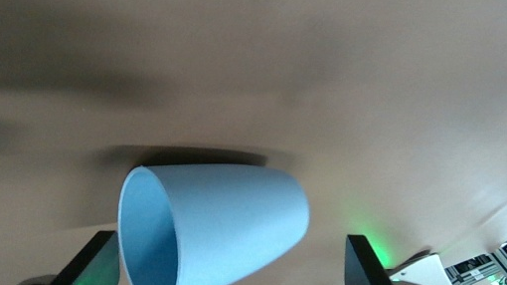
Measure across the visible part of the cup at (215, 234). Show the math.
Real size ≈ 6.8 cm
Opposite edges: (185, 165), (236, 281)
Size in the image = √((236 − 185)² + (281 − 165)²) = 127 px
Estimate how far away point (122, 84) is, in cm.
17.8
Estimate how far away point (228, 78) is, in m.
0.203
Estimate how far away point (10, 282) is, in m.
0.257
